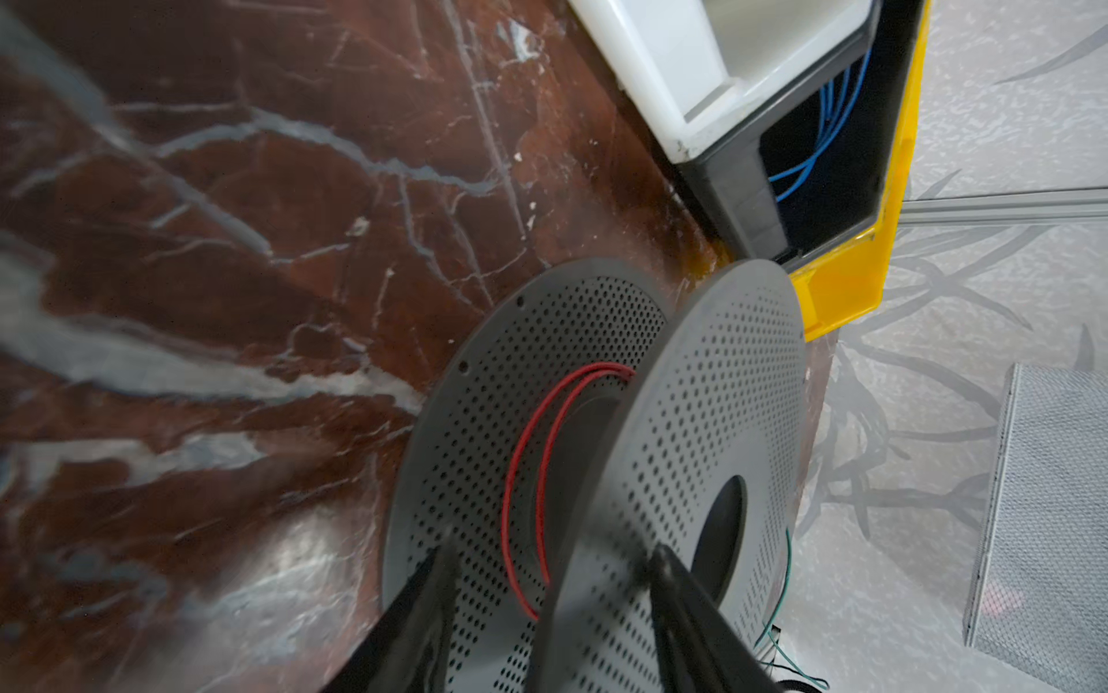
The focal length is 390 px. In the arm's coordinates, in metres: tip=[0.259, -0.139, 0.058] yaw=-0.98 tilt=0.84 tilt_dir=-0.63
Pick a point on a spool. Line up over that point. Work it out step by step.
Spool: pixel (707, 384)
Where the gripper would land: (548, 569)
Gap right in the image ≈ 0.045 m
Gap up in the image ≈ 0.037 m
Image right, in the arm's axes = (cos(yaw), sin(yaw)) = (cos(-0.98), sin(-0.98)) = (0.557, -0.830)
Image up, in the arm's axes = (-sin(yaw), cos(yaw)) = (0.830, 0.557)
Move = gap right · image right + gap up · image up = 0.045 · (0.557, -0.830) + 0.037 · (0.830, 0.557) = (0.056, -0.017) m
New position = tip + move = (0.259, -0.139) + (0.056, -0.017) = (0.315, -0.156) m
Distance to move = √(0.056² + (-0.017)²) = 0.059 m
Lined up before the move (within 0.02 m)? 0.059 ≥ 0.02, so no
